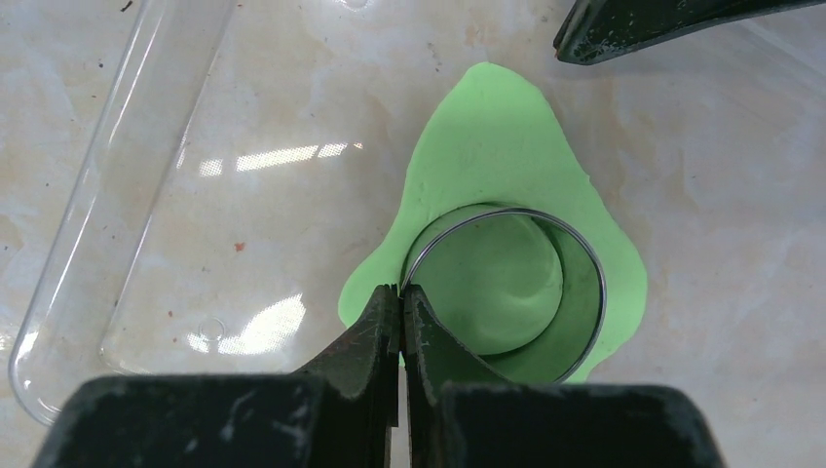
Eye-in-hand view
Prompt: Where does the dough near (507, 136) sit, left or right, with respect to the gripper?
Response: right

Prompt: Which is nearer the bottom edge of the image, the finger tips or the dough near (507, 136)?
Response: the finger tips

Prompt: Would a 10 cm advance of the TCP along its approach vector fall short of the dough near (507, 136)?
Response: no

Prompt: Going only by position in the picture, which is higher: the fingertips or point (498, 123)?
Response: point (498, 123)

